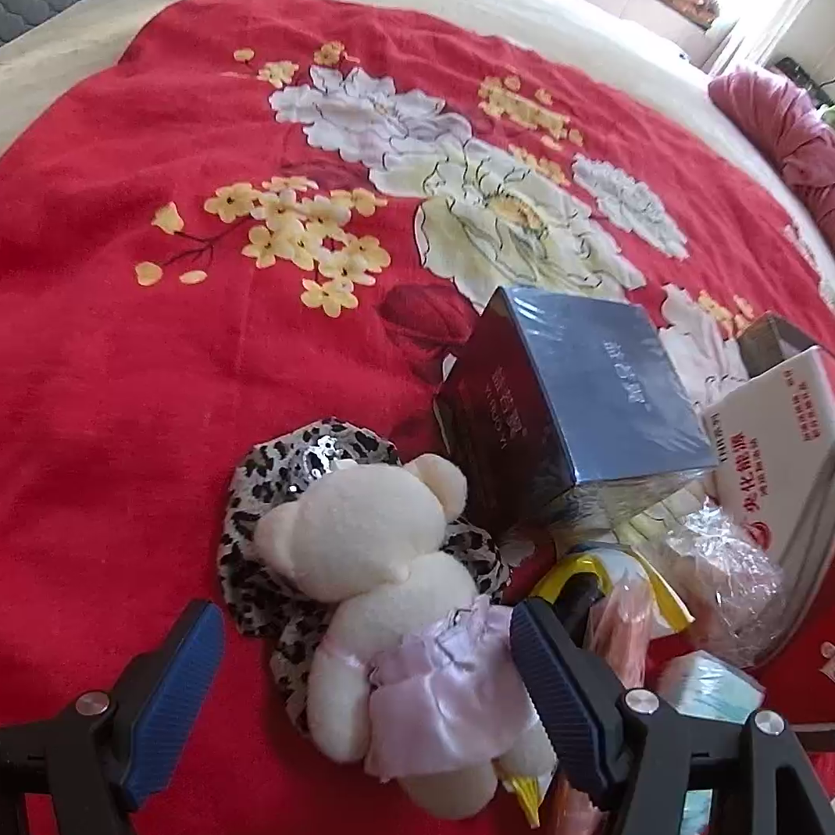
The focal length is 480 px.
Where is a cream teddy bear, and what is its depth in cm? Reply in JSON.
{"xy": [360, 540], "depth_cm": 12.0}
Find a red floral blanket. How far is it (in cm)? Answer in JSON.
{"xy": [251, 233], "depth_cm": 19.6}
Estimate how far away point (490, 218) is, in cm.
23.1
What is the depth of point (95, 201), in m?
0.175
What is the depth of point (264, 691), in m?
0.138
